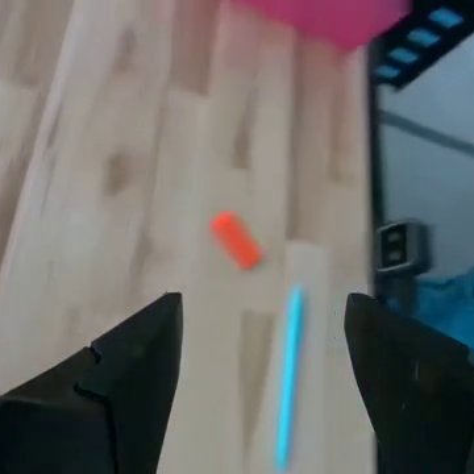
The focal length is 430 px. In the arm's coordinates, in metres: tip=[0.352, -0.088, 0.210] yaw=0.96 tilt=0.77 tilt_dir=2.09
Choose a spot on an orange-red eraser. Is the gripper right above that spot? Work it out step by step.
Orange-red eraser: pixel (235, 241)
Spot straight below the gripper: (130, 364)
Error right in the picture ≈ 0.080 m
Error up in the picture ≈ 0.102 m
Picture right, in the arm's axes = (cos(yaw), sin(yaw)) = (cos(0.96), sin(0.96)) = (0.574, 0.819)
Picture up, in the arm's axes = (-sin(yaw), cos(yaw)) = (-0.819, 0.574)
Move = error right × picture right + error up × picture up = 0.080 × (0.574, 0.819) + 0.102 × (-0.819, 0.574) = (-0.038, 0.124) m
Target = tip + move = (0.352, -0.088) + (-0.038, 0.124) = (0.314, 0.036) m
Length of the move = √((-0.038)² + 0.124²) = 0.130 m
Lined up (within 0.02 m)? 0.130 ≥ 0.02, so no
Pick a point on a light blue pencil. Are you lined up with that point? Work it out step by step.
Light blue pencil: pixel (290, 369)
Spot straight below the gripper: (130, 364)
Error right in the picture ≈ 0.132 m
Error up in the picture ≈ -0.002 m
Picture right, in the arm's axes = (cos(yaw), sin(yaw)) = (cos(0.96), sin(0.96)) = (0.574, 0.819)
Picture up, in the arm's axes = (-sin(yaw), cos(yaw)) = (-0.819, 0.574)
Move = error right × picture right + error up × picture up = 0.132 × (0.574, 0.819) + (-0.002) × (-0.819, 0.574) = (0.077, 0.107) m
Target = tip + move = (0.352, -0.088) + (0.077, 0.107) = (0.429, 0.019) m
Length of the move = √(0.077² + 0.107²) = 0.132 m
Lined up (within 0.02 m)? 0.132 ≥ 0.02, so no
